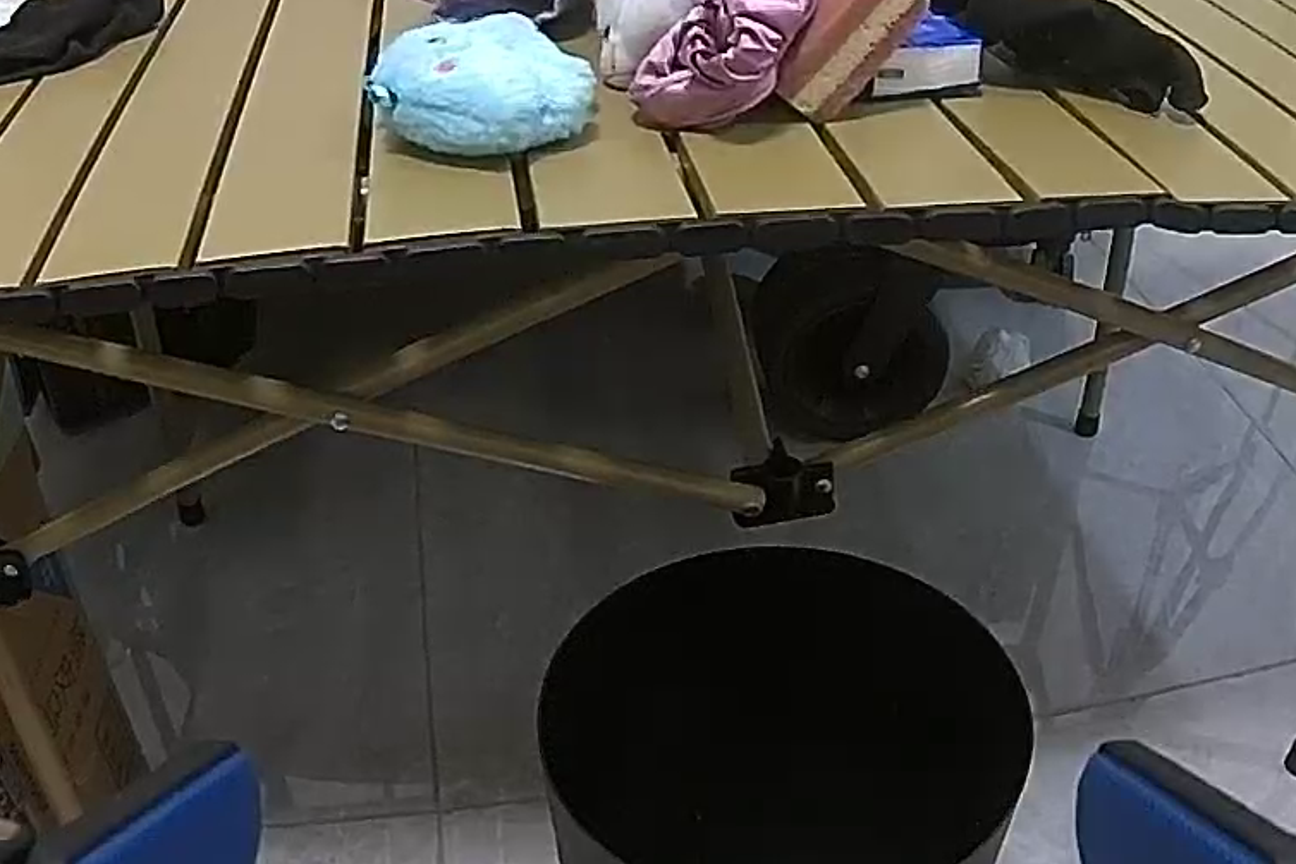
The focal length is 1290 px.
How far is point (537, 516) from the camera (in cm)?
108.6
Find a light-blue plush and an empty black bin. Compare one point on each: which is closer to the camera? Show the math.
Light-blue plush: pixel (485, 91), depth ≈ 45.6 cm
Empty black bin: pixel (786, 801), depth ≈ 71.7 cm
Comparison: 45.6 < 71.7
Answer: light-blue plush
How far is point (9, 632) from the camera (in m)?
0.595
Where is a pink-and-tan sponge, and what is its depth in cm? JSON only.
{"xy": [863, 19], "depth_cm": 48.1}
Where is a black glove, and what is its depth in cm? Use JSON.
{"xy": [1087, 45], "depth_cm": 52.0}
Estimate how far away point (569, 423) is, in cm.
119.4
